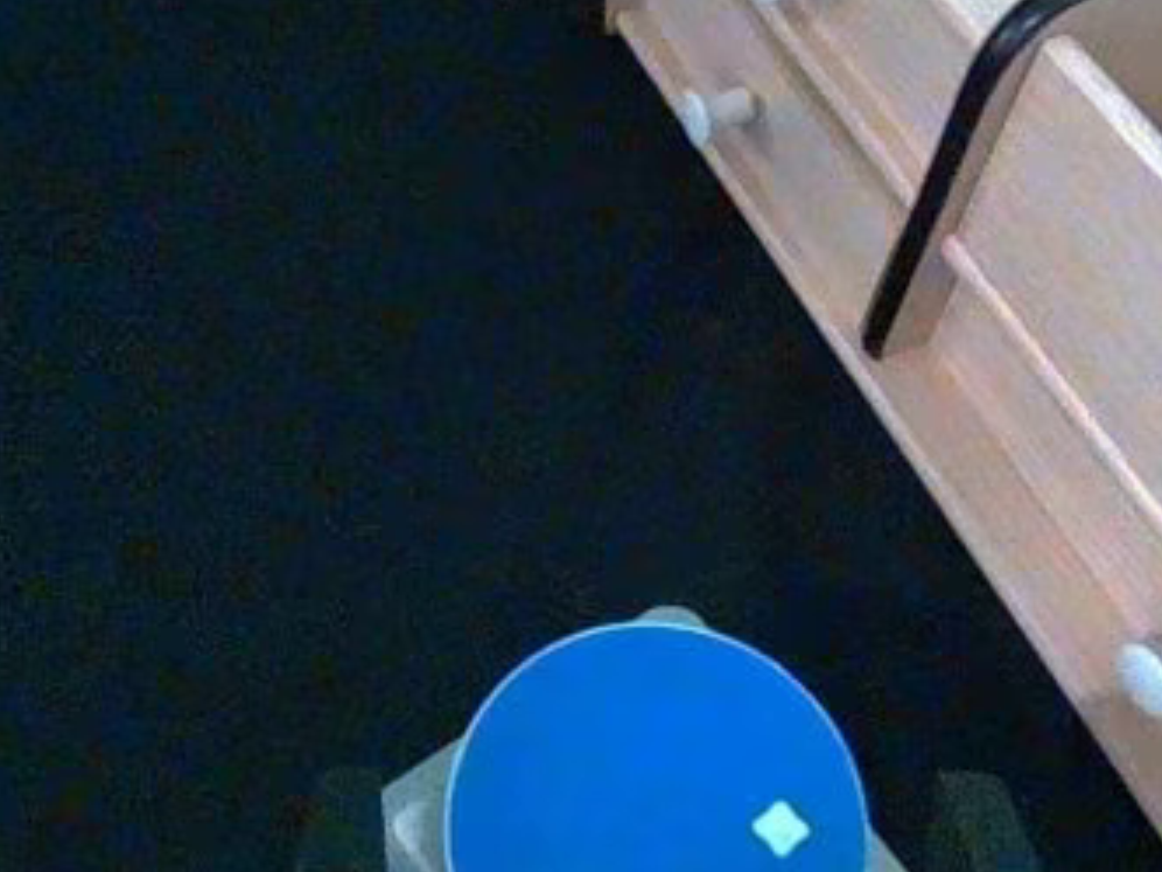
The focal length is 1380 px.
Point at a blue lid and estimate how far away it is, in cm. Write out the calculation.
Location: (656, 831)
Edges: (446, 836), (866, 836)
Apparent size = 866 − 446 = 420 px
Real size ≈ 5.2 cm
Distance from the camera = focal length × real size / apparent size = 1380 × 5.2 / 420 = 17.1 cm
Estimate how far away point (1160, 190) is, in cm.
19.2
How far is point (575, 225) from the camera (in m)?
0.29
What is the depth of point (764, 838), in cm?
17.2
